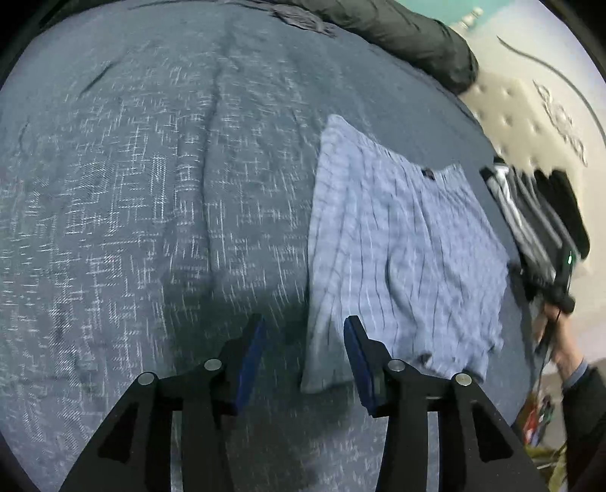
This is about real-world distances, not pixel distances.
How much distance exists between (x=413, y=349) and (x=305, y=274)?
0.133 meters

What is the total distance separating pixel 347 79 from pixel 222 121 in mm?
293

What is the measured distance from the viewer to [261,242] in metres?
0.173

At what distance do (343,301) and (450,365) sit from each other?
0.551 ft

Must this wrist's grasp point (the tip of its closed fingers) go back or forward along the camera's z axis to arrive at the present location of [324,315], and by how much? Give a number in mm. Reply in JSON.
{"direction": "forward", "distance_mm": 41}

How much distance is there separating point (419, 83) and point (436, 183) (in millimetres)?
553

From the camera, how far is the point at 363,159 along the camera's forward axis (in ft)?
0.822

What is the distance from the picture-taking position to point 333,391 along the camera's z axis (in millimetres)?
159

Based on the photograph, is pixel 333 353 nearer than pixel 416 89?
Yes

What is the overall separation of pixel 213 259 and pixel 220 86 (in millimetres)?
205

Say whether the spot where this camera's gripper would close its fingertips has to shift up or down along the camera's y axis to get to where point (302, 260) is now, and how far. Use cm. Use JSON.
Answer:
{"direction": "up", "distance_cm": 3.4}

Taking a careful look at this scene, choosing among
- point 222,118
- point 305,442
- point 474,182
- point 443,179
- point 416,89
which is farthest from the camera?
point 416,89

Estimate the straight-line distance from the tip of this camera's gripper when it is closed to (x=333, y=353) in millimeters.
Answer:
54

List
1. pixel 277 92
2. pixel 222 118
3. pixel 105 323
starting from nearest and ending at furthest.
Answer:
1. pixel 105 323
2. pixel 222 118
3. pixel 277 92

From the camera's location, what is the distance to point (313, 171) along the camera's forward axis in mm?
216

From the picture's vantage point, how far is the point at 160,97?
0.164 meters

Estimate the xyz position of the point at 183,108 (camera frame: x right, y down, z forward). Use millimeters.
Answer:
(-118, -146, 173)

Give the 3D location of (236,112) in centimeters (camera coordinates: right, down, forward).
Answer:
(-6.9, -14.9, 20.0)

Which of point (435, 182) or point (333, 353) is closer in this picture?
point (333, 353)

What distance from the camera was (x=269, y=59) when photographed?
0.859ft

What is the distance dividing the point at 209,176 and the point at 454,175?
0.435 metres

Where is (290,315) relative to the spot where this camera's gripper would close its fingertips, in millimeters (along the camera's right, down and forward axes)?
(-10, 5, 35)

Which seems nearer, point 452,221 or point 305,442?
point 305,442

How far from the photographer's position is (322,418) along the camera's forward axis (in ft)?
0.488

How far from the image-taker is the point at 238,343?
0.286 ft

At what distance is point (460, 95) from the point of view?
68.2cm

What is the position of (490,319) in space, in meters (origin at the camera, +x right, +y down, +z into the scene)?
(0.294, 0.094, 0.279)
